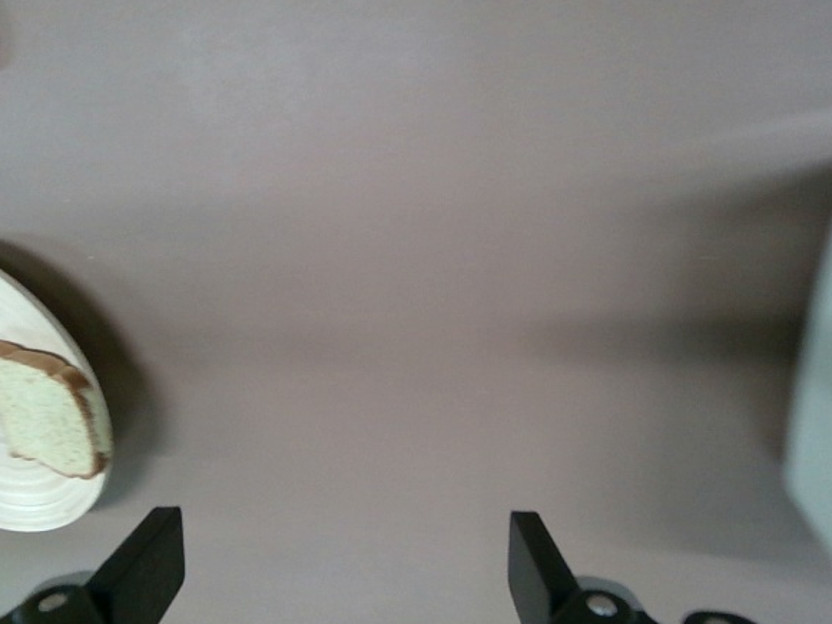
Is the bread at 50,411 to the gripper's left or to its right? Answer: left
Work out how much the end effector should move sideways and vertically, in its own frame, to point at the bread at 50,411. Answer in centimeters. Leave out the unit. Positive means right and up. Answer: [-27, -5]
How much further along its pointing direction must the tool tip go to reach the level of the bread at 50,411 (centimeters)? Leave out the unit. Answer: 30
